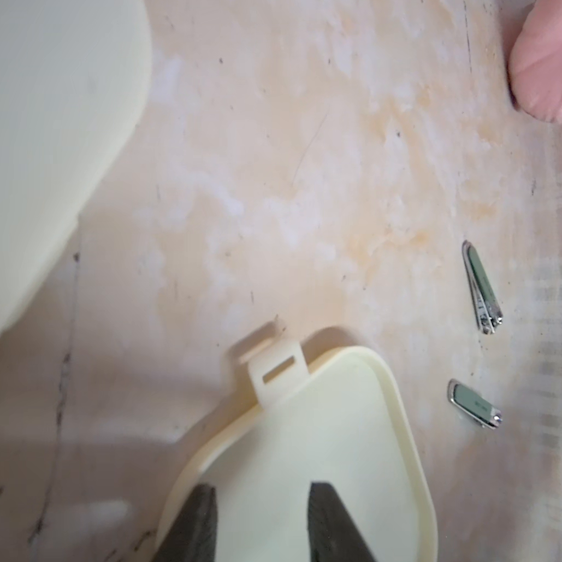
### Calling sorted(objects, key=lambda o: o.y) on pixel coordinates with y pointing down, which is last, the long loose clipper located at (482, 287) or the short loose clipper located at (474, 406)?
the short loose clipper

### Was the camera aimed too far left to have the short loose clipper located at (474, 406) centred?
yes

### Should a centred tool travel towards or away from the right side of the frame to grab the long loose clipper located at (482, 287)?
towards

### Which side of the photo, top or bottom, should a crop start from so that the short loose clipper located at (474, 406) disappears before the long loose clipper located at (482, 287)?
bottom

